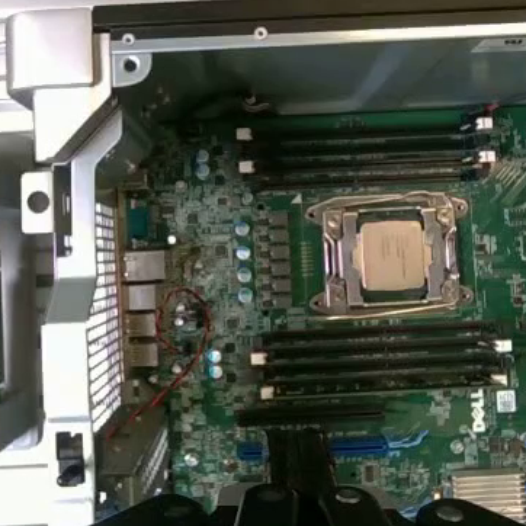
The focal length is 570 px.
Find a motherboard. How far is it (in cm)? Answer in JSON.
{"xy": [363, 279], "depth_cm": 35.3}
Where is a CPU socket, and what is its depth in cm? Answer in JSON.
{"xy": [388, 243], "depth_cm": 35.3}
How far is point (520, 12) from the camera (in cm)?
21.5
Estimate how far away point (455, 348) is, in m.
0.352
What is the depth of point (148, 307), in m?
0.333
